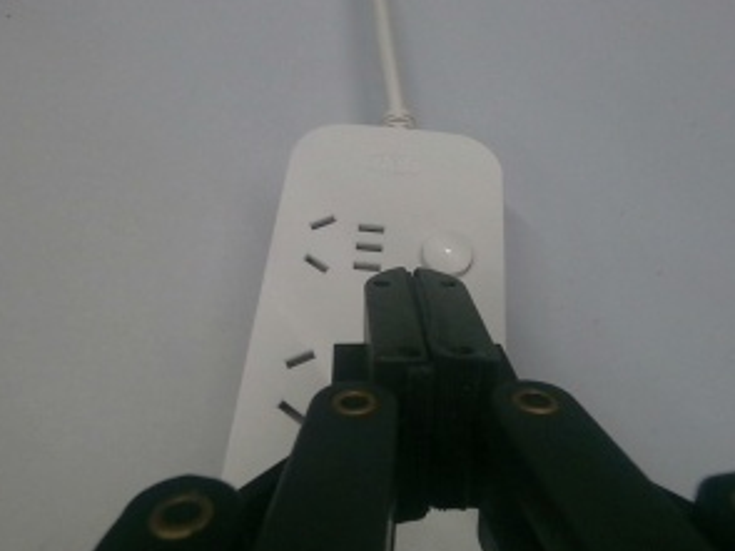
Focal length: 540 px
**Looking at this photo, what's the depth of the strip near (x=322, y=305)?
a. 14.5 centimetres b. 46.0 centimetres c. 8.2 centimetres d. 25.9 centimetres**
a. 14.5 centimetres

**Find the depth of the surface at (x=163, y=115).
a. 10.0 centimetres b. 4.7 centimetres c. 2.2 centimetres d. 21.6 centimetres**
d. 21.6 centimetres

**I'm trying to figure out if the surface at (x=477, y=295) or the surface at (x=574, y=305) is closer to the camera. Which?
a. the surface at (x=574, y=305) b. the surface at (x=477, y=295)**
b. the surface at (x=477, y=295)

